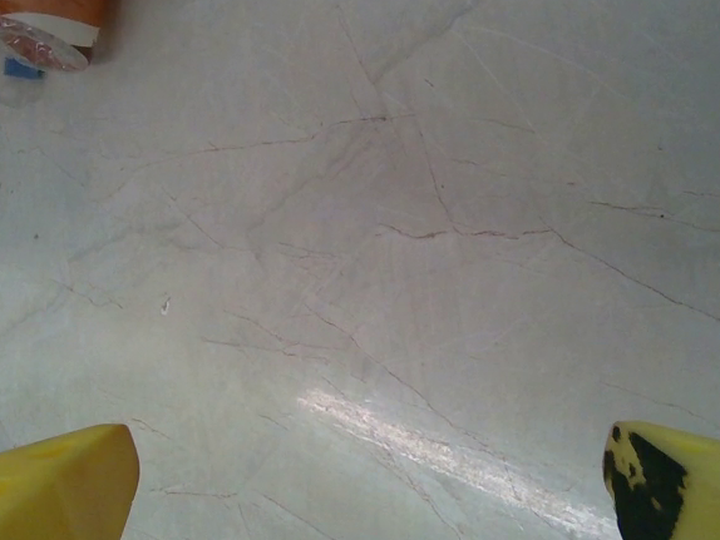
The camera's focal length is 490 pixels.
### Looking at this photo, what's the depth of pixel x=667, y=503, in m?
0.08

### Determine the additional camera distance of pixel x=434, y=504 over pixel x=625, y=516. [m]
0.11

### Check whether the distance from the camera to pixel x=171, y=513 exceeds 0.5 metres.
No

